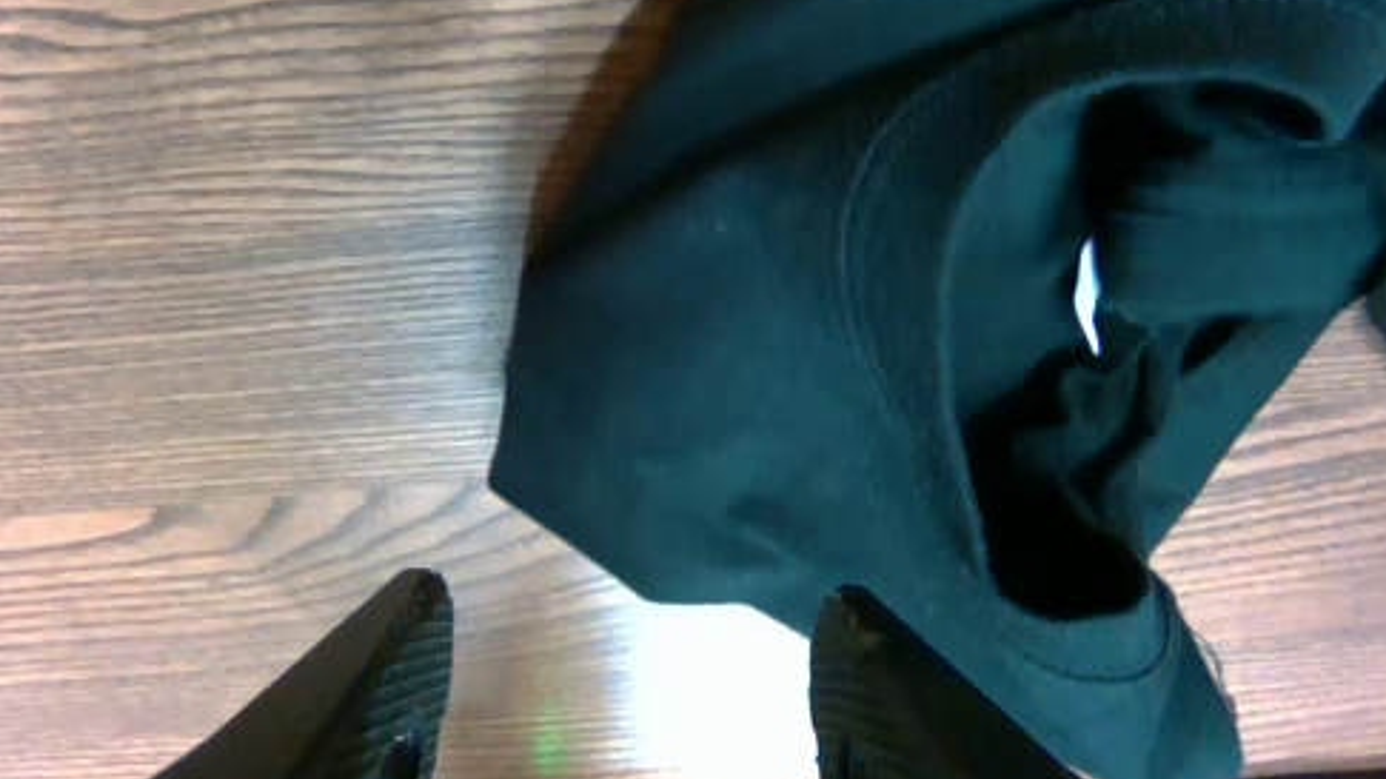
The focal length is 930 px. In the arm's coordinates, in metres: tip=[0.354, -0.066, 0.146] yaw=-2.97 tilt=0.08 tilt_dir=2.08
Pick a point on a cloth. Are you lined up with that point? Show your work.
Cloth: at (1107, 12)
Spot straight below the gripper: (621, 133)
Offset right in the picture ≈ 0.095 m
Offset up in the picture ≈ 0.033 m
Picture right, in the arm's axes = (cos(yaw), sin(yaw)) = (cos(-2.97), sin(-2.97)) = (-0.985, -0.171)
Picture up, in the arm's axes = (-sin(yaw), cos(yaw)) = (0.171, -0.985)
Move = offset right * picture right + offset up * picture up = 0.095 * (-0.985, -0.171) + 0.033 * (0.171, -0.985) = (-0.088, -0.049) m
Target = tip + move = (0.354, -0.066) + (-0.088, -0.049) = (0.266, -0.115) m
Length of the move = sqrt((-0.088)^2 + (-0.049)^2) = 0.101 m
Lined up (within 0.02 m)? 0.101 >= 0.02, so no
